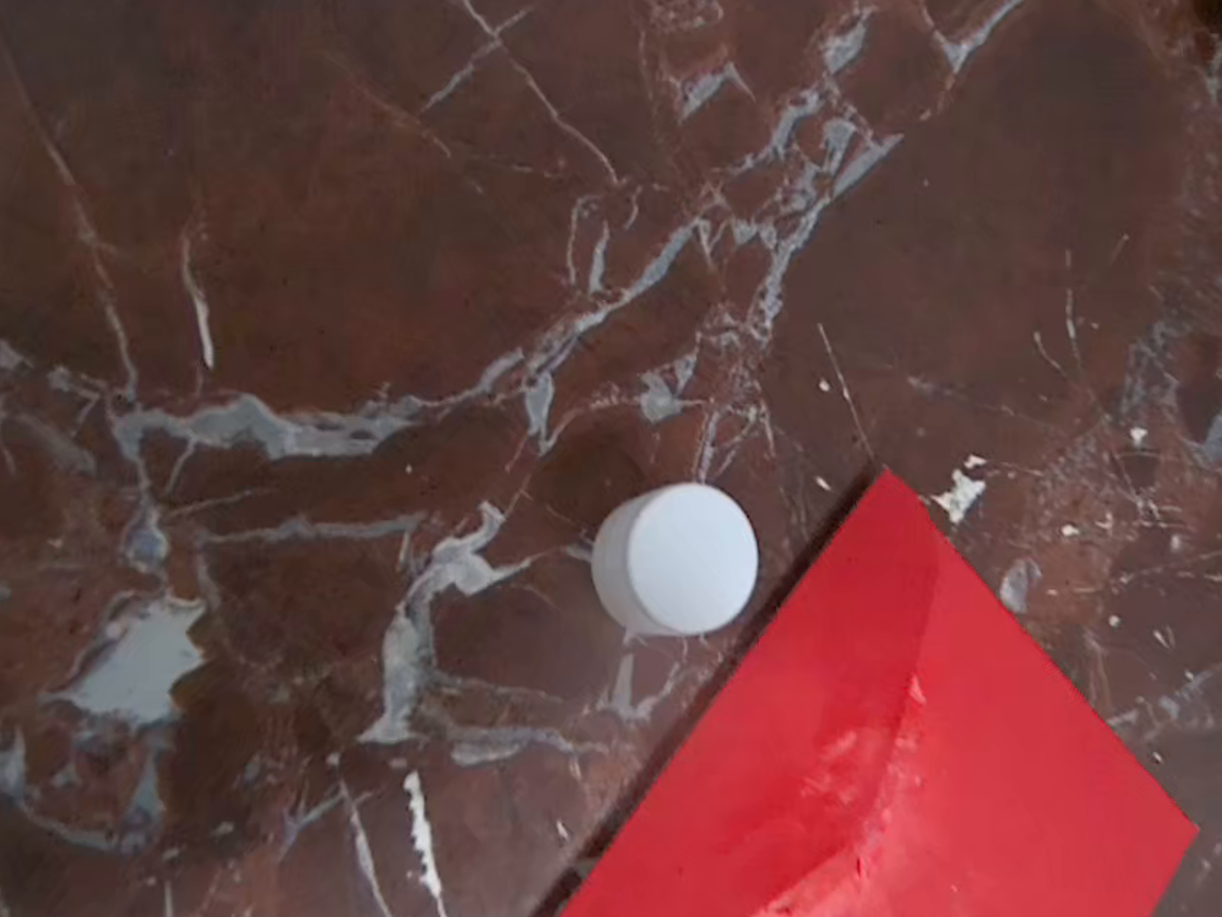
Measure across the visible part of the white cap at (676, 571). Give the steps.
Physical size ≈ 2.3 cm
Opposite edges: (676, 486), (676, 633)
Apparent size = 633 − 486 = 147 px
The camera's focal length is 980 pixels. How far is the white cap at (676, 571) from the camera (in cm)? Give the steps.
Depth = focal length × physical size ÷ apparent size = 980 × 2.3 ÷ 147 = 15.3 cm
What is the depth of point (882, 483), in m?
0.195
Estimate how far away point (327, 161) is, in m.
0.167
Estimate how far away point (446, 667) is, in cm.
16.8
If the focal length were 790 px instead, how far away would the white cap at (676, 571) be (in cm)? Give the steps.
Depth = focal length × physical size ÷ apparent size = 790 × 2.3 ÷ 147 = 12.4 cm
